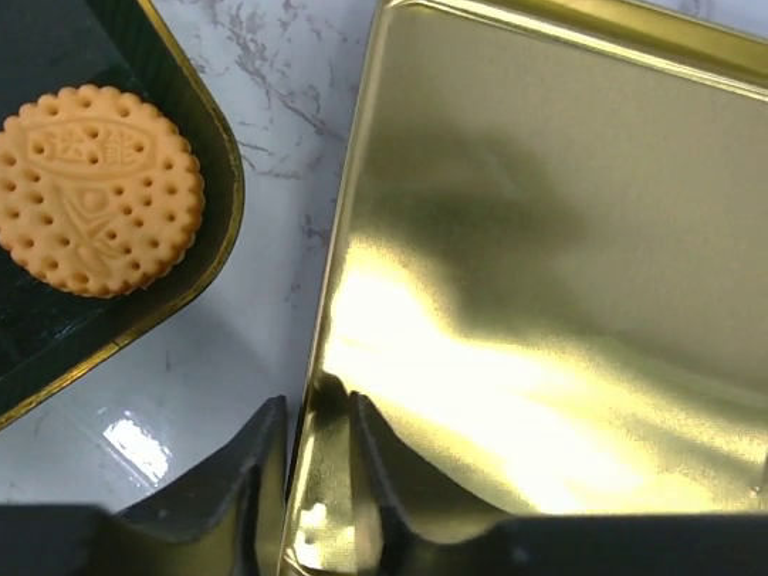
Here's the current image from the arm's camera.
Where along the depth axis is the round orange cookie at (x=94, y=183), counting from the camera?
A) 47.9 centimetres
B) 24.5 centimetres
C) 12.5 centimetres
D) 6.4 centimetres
C) 12.5 centimetres
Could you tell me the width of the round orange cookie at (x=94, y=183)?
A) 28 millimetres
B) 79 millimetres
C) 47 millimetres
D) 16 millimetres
C) 47 millimetres
